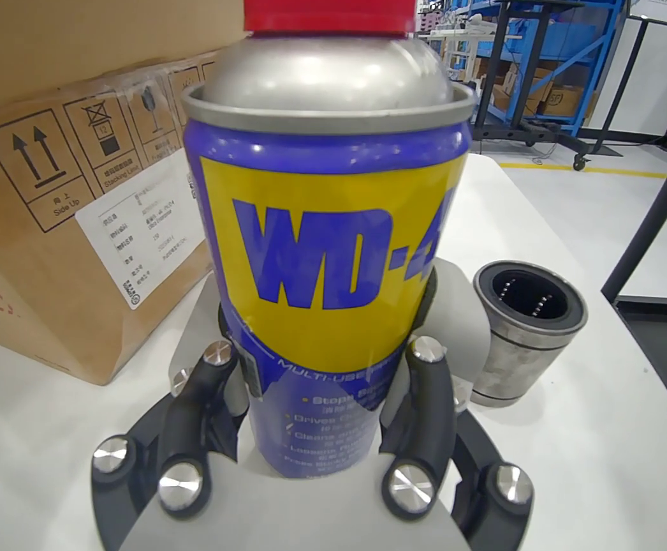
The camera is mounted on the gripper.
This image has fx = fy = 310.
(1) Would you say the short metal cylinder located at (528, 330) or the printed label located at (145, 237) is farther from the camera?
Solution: The printed label.
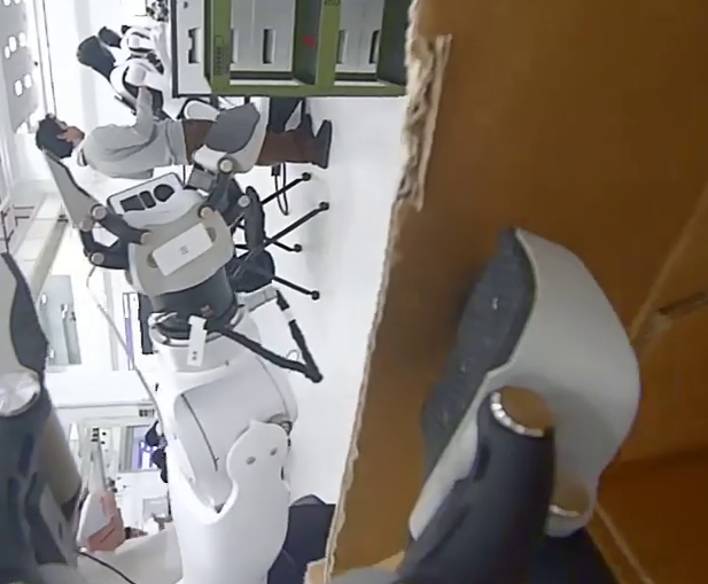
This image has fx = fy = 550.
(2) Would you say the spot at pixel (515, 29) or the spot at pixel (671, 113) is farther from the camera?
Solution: The spot at pixel (671, 113).
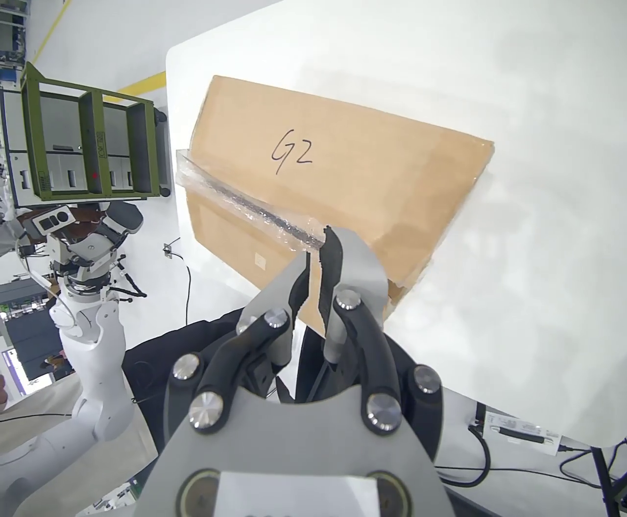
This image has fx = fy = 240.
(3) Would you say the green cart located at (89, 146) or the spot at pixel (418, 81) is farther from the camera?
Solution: The green cart located at (89, 146).
